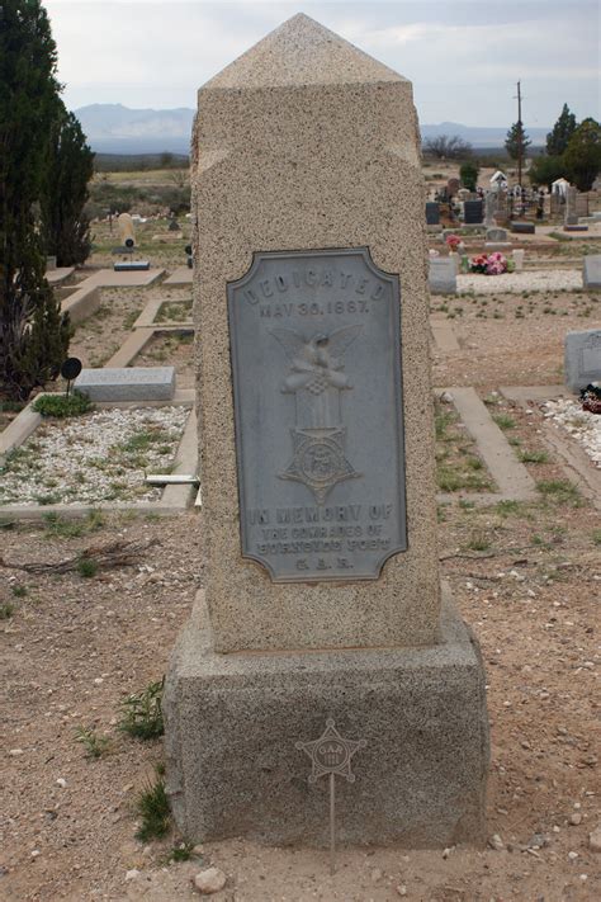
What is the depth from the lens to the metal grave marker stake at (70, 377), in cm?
987.5
